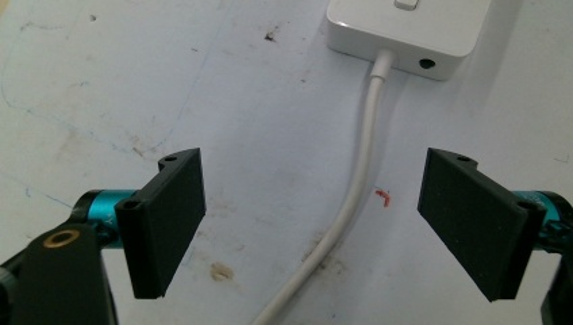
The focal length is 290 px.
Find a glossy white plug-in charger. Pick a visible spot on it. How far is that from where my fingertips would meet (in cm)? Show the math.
Where the fingertips would meet: pixel (311, 181), depth ≈ 11.4 cm
Glossy white plug-in charger: pixel (429, 30), depth ≈ 16.4 cm
Ahead = object depth − fingertip depth = 16.4 − 11.4 = 5.0 cm
Right of the fingertips ≈ 7.0 cm
Down from the fingertips ≈ -8.1 cm
Total distance = √(ahead² + right² + down²) = √(5.0² + 7.0² + (-8.1)²) = 11.8 cm
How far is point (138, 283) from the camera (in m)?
0.074
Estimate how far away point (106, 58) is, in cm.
23.2
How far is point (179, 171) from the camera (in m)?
0.091
